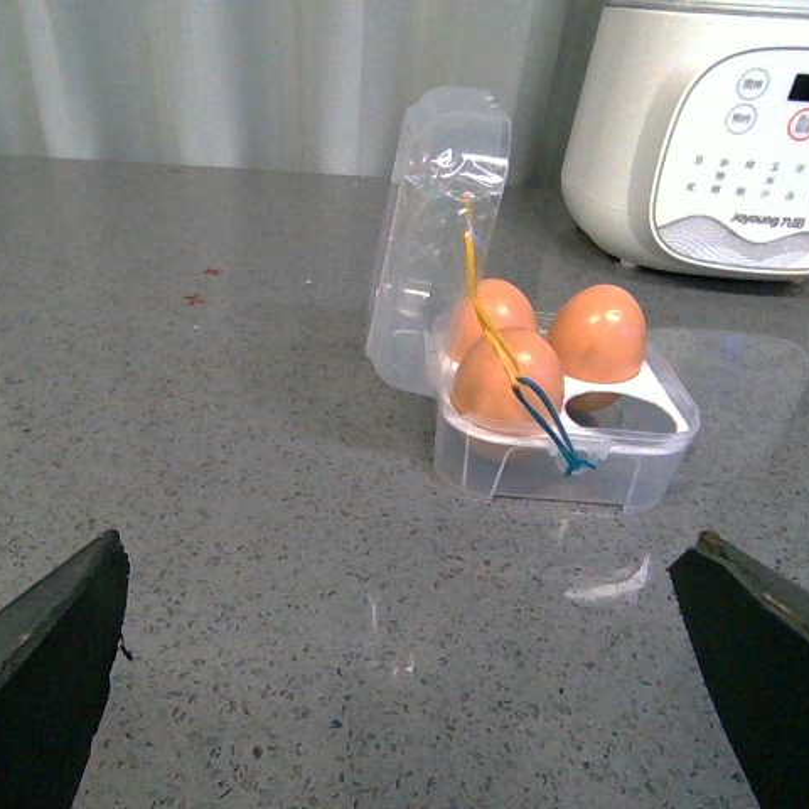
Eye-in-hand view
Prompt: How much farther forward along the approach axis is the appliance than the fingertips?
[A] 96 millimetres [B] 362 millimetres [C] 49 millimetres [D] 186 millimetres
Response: [B]

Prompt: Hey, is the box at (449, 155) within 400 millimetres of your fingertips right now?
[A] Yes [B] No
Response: [A]

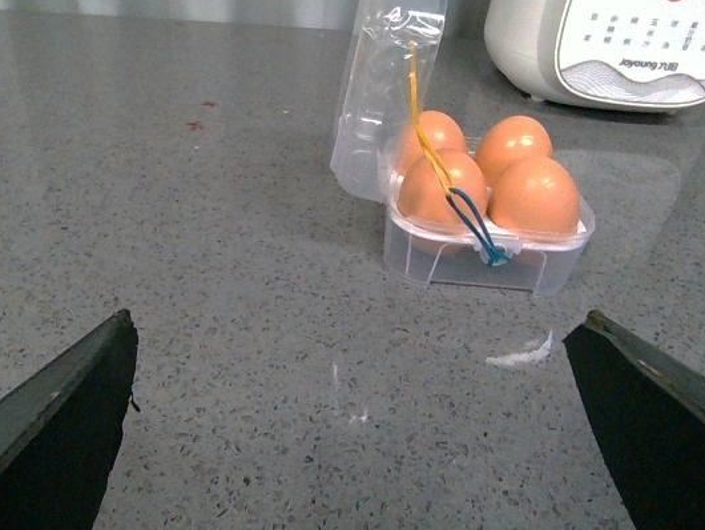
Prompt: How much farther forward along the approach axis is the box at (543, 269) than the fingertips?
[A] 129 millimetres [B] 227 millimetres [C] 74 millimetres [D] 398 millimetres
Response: [A]

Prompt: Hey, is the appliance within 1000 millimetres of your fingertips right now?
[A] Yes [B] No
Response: [A]

